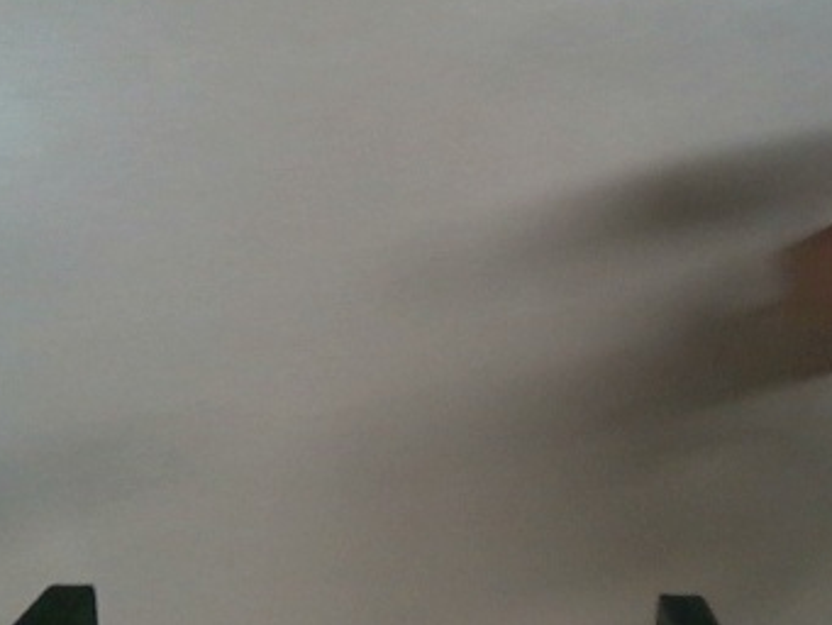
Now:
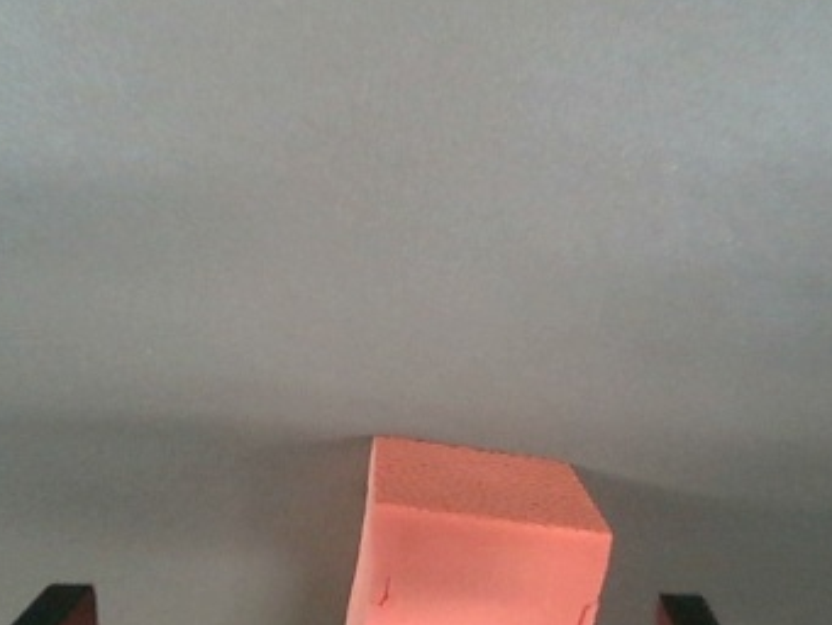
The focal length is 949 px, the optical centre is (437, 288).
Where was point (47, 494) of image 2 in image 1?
[674, 319]
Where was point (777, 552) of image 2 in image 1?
out of view
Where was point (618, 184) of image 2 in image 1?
out of view
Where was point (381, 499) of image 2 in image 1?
out of view
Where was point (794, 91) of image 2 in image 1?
out of view
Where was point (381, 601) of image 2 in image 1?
out of view
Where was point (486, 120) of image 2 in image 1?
out of view
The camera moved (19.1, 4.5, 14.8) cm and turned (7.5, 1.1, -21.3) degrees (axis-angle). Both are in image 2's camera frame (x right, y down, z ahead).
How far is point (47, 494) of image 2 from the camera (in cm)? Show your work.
Same point in image 1: (674, 319)
Lens distortion: small
Without the rotation = (674, 319) rotated by (-7.5, -1.1, 21.3) degrees = (609, 524)
Parallax in x = 609 − 47 = 562 px
Pixels from centre = 609 − 437 = 172 px
Depth = (focal length × move right − pixels from centre × move ahead) ÷ parallax = (949 × 19.1 − 172 × 14.8) ÷ 562 = (18125.9 − 2545.6) ÷ 562 = 15580.3 ÷ 562 = 27.7 cm
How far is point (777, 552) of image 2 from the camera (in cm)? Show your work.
Same point in image 1: out of view, so can't triangulate
Estimated depth ≈ 28.6 cm
